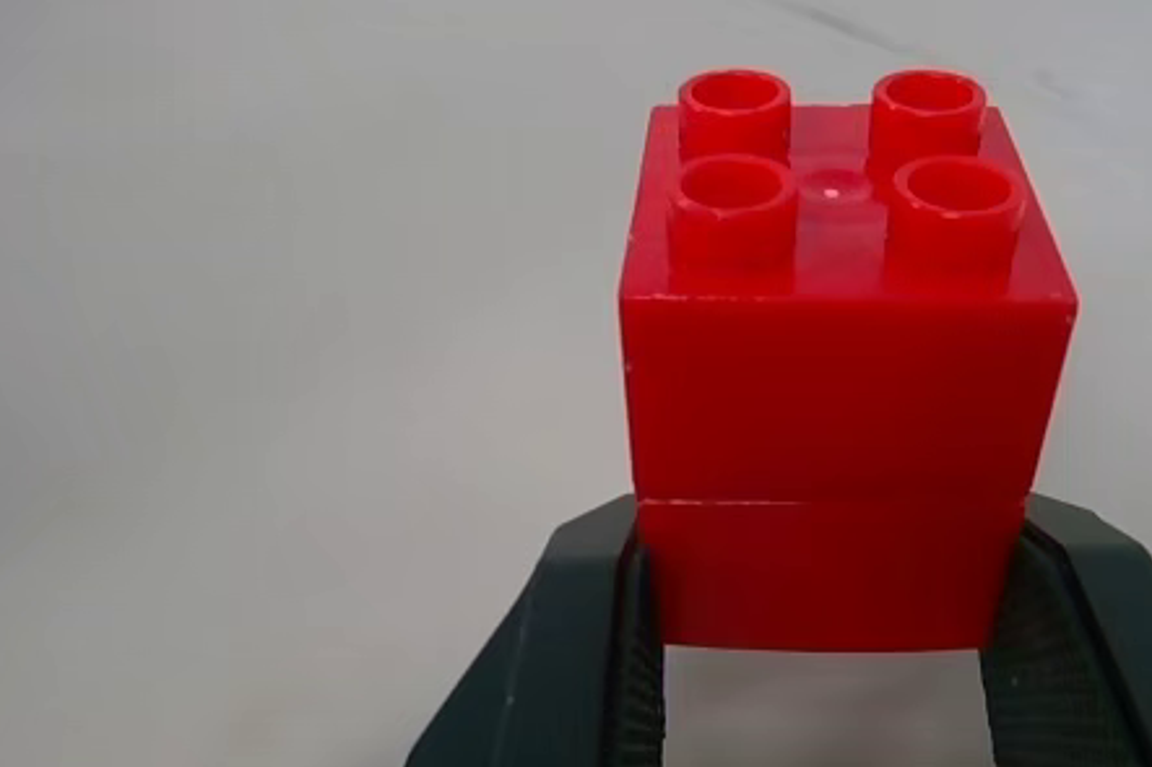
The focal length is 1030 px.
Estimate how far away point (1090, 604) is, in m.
0.070
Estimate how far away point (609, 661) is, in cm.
6.7
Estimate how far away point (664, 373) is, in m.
0.074
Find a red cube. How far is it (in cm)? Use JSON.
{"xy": [846, 295], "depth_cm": 7.1}
